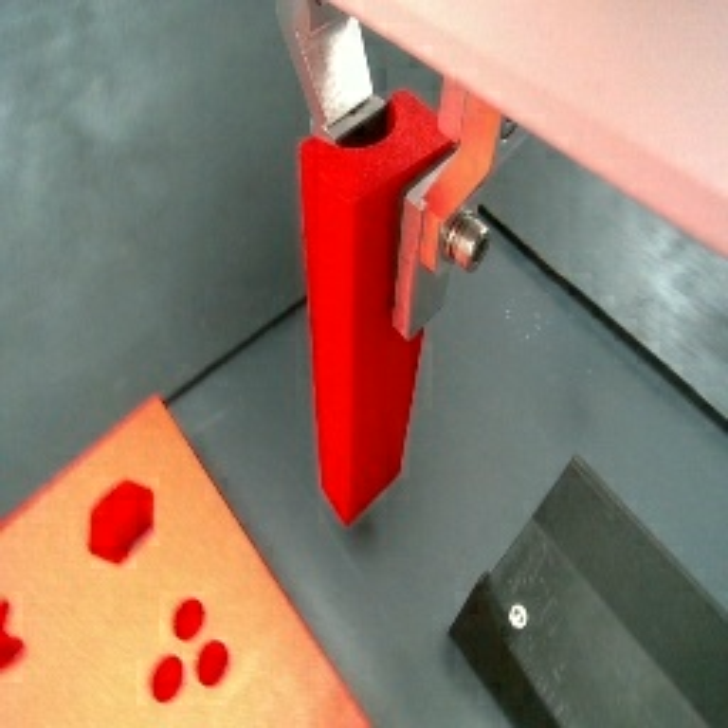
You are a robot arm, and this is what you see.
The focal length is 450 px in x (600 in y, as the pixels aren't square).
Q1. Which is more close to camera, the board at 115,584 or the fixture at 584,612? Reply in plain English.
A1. Depth-wise, of the board at 115,584 and the fixture at 584,612, the nearer is the board.

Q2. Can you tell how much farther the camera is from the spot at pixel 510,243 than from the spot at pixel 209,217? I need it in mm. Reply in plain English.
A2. The distance from the camera to the spot at pixel 510,243 minus the distance to the spot at pixel 209,217 comes out to 79 mm.

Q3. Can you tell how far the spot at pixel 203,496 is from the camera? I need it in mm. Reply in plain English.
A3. From the lens, the spot at pixel 203,496 is about 238 mm away.

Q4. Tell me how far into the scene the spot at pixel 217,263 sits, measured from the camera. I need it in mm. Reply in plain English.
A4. From the lens, the spot at pixel 217,263 is about 326 mm away.

